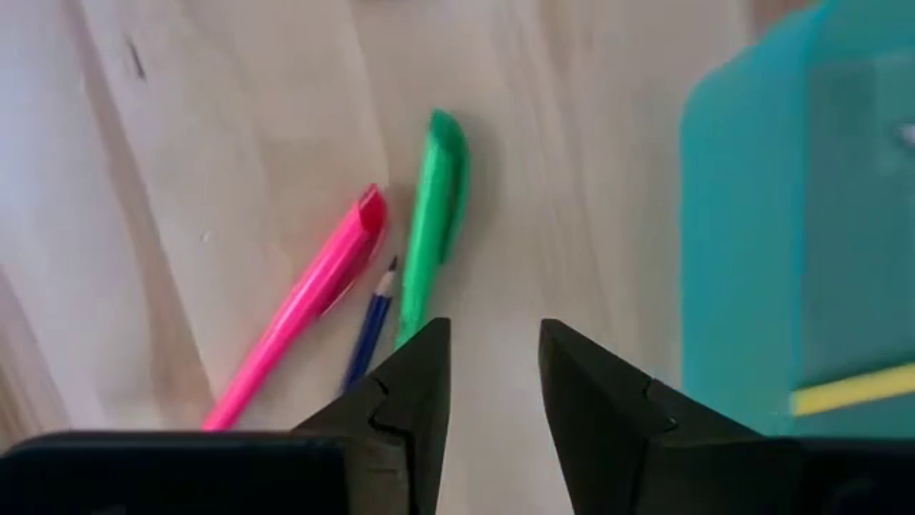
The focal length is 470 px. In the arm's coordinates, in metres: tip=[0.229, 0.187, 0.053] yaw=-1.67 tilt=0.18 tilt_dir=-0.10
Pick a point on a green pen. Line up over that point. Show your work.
Green pen: at (443, 185)
Where the gripper would land: (488, 281)
Offset right in the picture ≈ -0.017 m
Offset up in the picture ≈ 0.037 m
Picture right, in the arm's axes = (cos(yaw), sin(yaw)) = (cos(-1.67), sin(-1.67)) = (-0.099, -0.995)
Picture up, in the arm's axes = (-sin(yaw), cos(yaw)) = (0.995, -0.099)
Move = offset right × picture right + offset up × picture up = -0.017 × (-0.099, -0.995) + 0.037 × (0.995, -0.099) = (0.038, 0.013) m
Target = tip + move = (0.229, 0.187) + (0.038, 0.013) = (0.267, 0.200) m
Distance to move = √(0.038² + 0.013²) = 0.040 m
Lined up already (within 0.02 m)? 0.040 ≥ 0.02, so no
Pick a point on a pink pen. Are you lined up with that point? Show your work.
Pink pen: at (345, 256)
Where the gripper would land: (488, 281)
Offset right in the picture ≈ -0.051 m
Offset up in the picture ≈ 0.012 m
Picture right, in the arm's axes = (cos(yaw), sin(yaw)) = (cos(-1.67), sin(-1.67)) = (-0.099, -0.995)
Picture up, in the arm's axes = (-sin(yaw), cos(yaw)) = (0.995, -0.099)
Move = offset right × picture right + offset up × picture up = -0.051 × (-0.099, -0.995) + 0.012 × (0.995, -0.099) = (0.017, 0.050) m
Target = tip + move = (0.229, 0.187) + (0.017, 0.050) = (0.246, 0.237) m
Distance to move = √(0.017² + 0.050²) = 0.053 m
Lined up (within 0.02 m)? 0.053 ≥ 0.02, so no
